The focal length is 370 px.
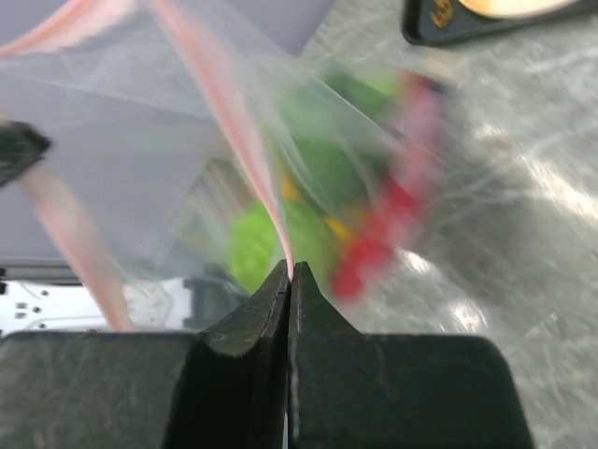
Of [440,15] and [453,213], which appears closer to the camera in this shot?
[453,213]

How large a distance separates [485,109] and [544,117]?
2.31 inches

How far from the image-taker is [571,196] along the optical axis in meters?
0.343

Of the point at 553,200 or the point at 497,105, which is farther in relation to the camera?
the point at 497,105

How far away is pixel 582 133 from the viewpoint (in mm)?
343

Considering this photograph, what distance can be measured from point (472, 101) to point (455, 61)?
57 millimetres

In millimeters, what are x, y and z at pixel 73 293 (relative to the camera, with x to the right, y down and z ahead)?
(-259, 79, 405)

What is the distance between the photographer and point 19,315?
1.251 ft

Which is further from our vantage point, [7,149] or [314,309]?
[7,149]

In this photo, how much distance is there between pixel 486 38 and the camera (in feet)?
1.346

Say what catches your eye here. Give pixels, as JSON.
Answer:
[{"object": "zipper", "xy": [238, 140]}]

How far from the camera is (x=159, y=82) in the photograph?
541 mm

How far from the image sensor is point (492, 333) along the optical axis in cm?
37.1

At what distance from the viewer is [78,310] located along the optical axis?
40.3 cm

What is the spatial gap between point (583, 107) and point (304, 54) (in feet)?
1.300

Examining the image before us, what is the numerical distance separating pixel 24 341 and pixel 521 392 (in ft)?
1.383

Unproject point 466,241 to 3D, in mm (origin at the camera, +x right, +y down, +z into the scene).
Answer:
(175, 21, 399)

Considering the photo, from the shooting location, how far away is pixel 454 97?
425 millimetres
